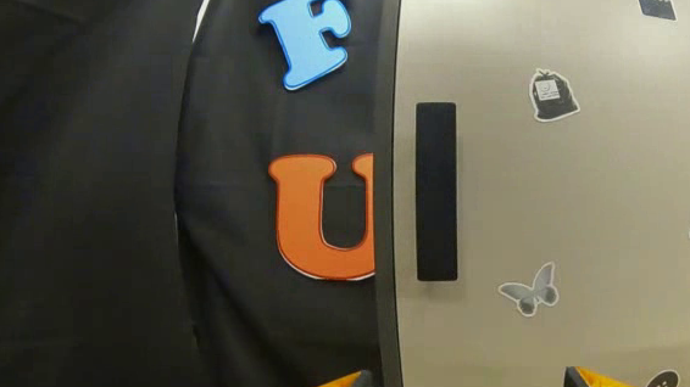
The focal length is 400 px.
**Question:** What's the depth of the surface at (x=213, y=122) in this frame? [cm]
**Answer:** 102 cm

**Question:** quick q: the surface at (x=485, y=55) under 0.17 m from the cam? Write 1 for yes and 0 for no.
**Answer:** 0

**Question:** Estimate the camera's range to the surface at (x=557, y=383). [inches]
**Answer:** 11 in

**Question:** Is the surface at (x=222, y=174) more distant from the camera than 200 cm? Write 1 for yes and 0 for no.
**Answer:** 0

